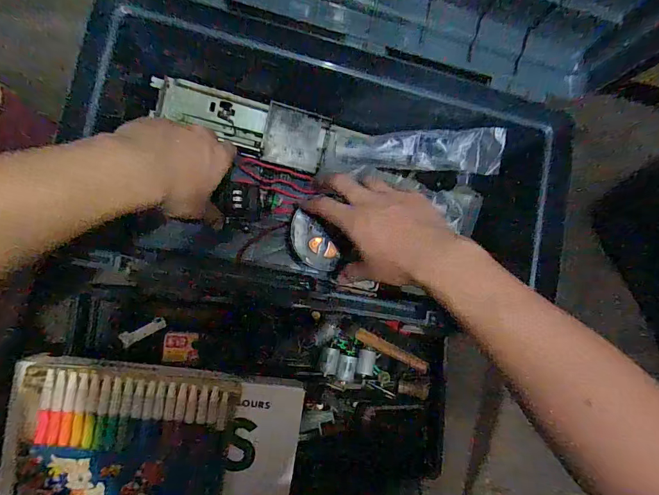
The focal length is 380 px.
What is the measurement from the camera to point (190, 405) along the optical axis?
1.276 ft

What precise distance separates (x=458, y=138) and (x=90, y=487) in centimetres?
52.6

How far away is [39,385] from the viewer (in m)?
0.367

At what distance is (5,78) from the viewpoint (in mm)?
583

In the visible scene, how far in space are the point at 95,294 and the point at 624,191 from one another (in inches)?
22.01

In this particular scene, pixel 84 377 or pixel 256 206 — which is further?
pixel 256 206

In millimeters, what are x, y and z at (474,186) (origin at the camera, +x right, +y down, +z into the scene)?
(180, -76, 475)

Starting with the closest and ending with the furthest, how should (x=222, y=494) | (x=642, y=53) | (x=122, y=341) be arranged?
1. (x=642, y=53)
2. (x=222, y=494)
3. (x=122, y=341)

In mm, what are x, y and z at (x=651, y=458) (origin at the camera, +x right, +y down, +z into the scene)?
(213, 139, 253)

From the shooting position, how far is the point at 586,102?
1.269 ft

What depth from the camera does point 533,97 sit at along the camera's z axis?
405 millimetres

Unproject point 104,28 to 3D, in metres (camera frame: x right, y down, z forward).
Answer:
(-0.198, -0.193, 0.335)

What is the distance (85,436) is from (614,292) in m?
0.537

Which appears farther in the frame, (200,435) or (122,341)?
(122,341)

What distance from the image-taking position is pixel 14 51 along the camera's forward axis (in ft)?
1.870

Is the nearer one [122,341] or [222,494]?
[222,494]

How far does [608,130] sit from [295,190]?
13.08 inches

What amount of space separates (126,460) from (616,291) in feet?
1.673

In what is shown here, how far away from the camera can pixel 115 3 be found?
33.7 cm

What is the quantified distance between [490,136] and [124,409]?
18.83 inches

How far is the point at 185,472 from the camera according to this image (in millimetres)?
388

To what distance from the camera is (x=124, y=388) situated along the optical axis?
37.9 centimetres

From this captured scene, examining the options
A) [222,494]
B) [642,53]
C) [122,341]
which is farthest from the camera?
[122,341]
